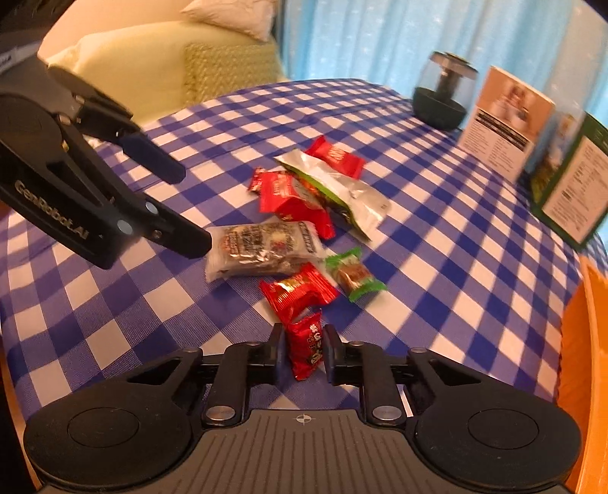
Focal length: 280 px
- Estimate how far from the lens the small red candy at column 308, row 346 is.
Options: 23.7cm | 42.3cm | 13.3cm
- 13.3cm
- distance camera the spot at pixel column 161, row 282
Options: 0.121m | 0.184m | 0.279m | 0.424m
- 0.184m
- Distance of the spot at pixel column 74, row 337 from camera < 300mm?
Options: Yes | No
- Yes
